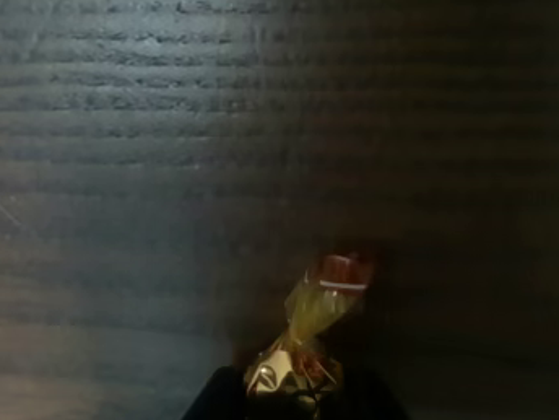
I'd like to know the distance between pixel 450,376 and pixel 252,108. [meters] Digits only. 0.060
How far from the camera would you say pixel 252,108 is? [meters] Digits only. 0.085
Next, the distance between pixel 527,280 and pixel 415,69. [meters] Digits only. 0.041
